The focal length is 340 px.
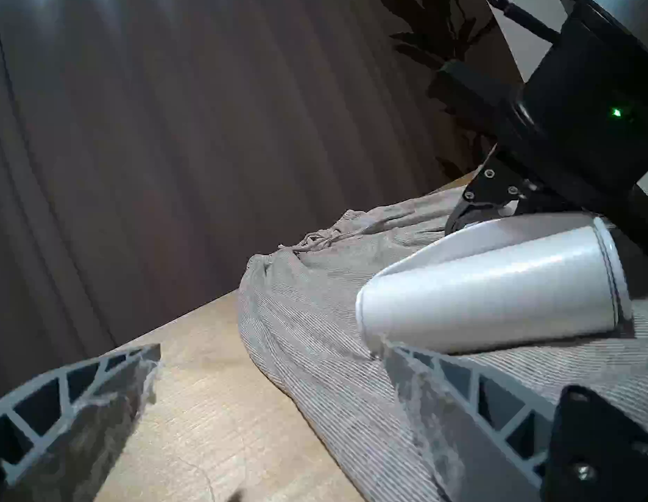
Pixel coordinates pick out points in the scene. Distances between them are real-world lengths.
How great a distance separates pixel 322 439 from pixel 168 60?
4.527 ft

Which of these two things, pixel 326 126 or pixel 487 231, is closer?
pixel 487 231

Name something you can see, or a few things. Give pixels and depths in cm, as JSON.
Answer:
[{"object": "lint roller", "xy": [487, 293], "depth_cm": 15.7}]

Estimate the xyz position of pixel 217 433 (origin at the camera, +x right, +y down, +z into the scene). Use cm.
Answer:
(-5.4, 9.7, 16.7)

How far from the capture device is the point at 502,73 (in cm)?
137.6

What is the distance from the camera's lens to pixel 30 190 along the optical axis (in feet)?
2.861

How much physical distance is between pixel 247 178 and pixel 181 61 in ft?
1.641

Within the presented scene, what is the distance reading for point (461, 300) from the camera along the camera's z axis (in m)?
0.162

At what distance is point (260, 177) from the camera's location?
49.74 inches

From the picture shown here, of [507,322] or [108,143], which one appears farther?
[108,143]

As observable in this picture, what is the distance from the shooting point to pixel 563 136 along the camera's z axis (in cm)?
14.2

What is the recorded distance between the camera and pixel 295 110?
1.339 metres

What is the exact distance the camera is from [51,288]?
0.887m

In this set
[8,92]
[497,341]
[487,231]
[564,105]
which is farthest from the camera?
[8,92]

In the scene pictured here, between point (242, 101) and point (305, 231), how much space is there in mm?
553

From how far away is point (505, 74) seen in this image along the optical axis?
4.488ft

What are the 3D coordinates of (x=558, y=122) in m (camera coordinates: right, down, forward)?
(0.103, -0.055, 0.141)

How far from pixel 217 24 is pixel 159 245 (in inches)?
35.39
